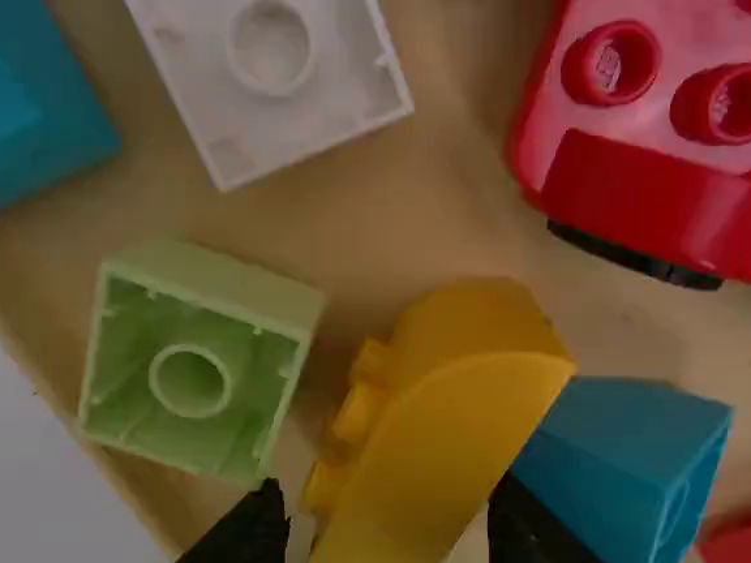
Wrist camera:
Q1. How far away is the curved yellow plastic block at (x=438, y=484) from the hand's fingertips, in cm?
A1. 2.2 centimeters

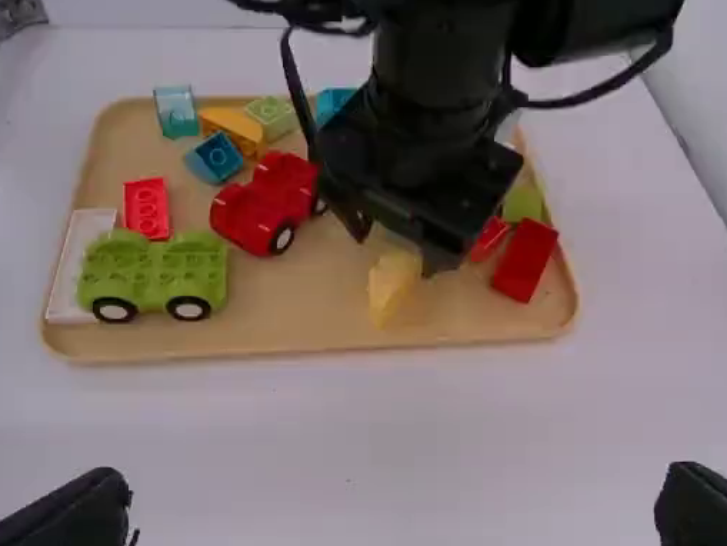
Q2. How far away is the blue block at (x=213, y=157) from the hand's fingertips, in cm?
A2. 42.0 centimeters

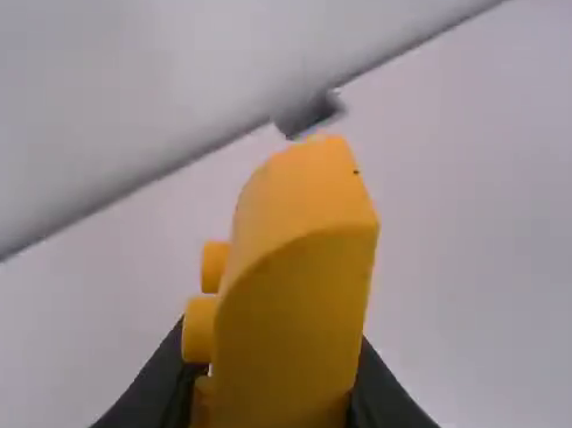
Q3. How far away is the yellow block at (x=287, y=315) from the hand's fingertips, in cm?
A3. 3.9 centimeters

